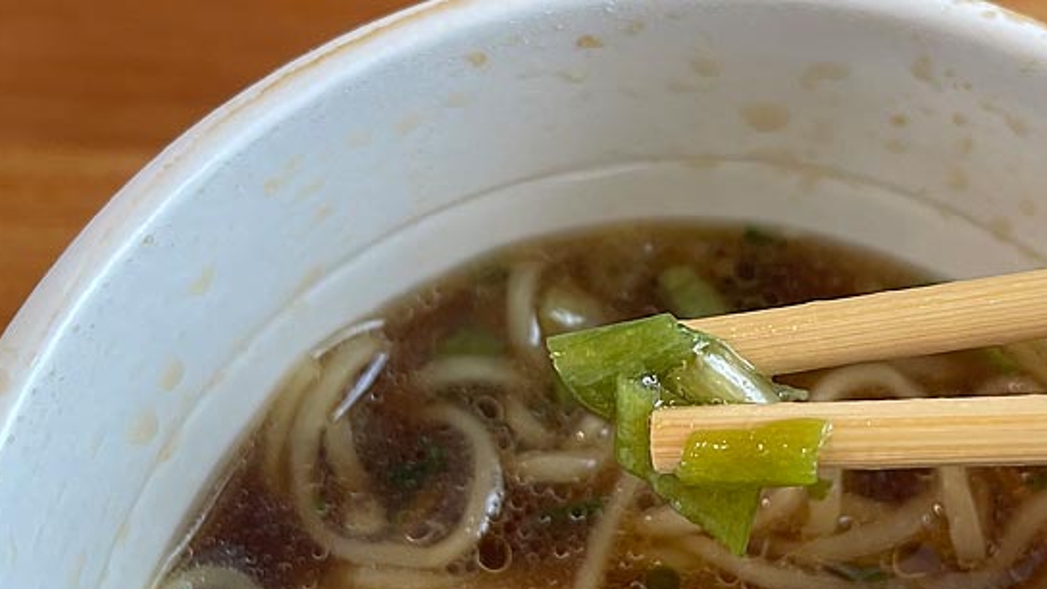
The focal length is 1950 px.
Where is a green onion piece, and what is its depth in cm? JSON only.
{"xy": [618, 357], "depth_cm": 16.2}
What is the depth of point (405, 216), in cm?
18.8
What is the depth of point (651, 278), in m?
0.20
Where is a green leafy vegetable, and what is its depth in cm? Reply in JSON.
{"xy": [657, 382], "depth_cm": 16.1}
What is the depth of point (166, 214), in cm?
15.9
